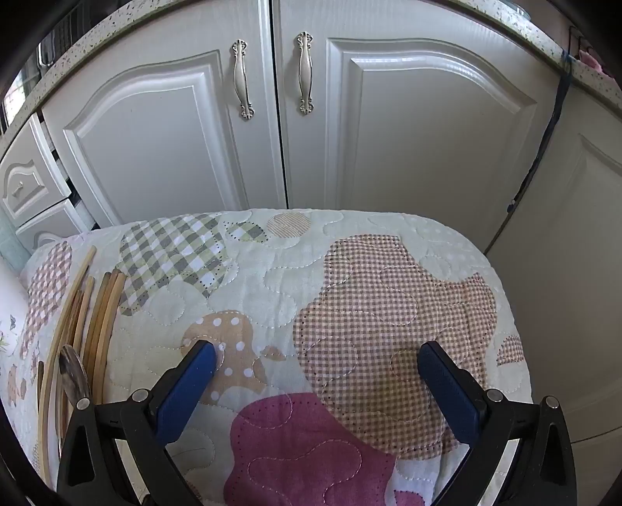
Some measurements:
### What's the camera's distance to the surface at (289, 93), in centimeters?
22.4cm, roughly.

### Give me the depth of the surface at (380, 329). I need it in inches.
About 4.5in.

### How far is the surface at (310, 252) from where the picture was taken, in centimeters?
Depth: 14.3cm.

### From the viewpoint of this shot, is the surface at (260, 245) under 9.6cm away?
No

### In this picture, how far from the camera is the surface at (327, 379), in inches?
Depth: 4.0in.

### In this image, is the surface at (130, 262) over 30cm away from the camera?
No

